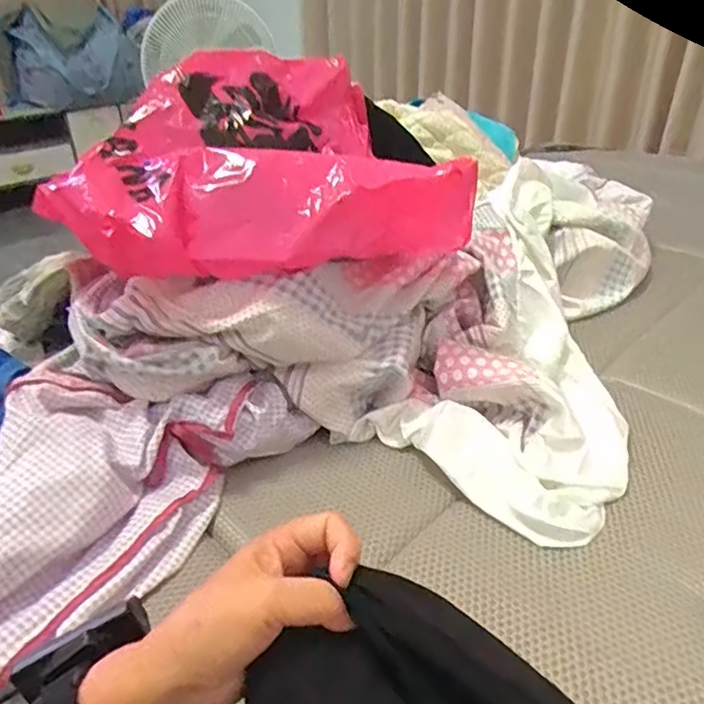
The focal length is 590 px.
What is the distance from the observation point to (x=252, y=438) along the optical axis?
528 millimetres

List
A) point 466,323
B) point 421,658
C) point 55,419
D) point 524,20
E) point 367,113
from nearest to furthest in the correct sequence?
point 421,658 → point 55,419 → point 466,323 → point 367,113 → point 524,20

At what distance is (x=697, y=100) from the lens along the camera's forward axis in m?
1.48

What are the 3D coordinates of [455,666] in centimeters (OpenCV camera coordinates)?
(5.0, 15.1, 28.3)

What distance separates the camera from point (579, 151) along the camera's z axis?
5.506ft

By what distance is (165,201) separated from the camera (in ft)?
1.53

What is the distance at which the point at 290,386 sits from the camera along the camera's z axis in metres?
0.54

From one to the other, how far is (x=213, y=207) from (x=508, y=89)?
165.0 centimetres

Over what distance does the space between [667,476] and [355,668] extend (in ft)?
1.28

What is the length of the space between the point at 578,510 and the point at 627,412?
173mm

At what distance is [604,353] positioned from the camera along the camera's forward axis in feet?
2.40

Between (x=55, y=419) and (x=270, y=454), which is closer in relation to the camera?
(x=55, y=419)

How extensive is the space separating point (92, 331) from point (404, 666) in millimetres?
417

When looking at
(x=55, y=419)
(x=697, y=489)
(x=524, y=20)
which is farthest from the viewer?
(x=524, y=20)

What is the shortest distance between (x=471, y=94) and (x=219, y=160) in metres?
1.64

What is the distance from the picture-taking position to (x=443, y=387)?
0.59 meters

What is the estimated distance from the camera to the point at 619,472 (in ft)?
1.73

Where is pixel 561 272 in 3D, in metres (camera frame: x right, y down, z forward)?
(0.283, -0.108, 0.793)

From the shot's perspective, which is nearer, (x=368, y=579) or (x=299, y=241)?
(x=368, y=579)

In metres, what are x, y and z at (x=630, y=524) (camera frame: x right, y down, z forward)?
(0.235, 0.145, 0.495)

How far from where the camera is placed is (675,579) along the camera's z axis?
0.46 metres

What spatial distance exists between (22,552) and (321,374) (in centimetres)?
27.3
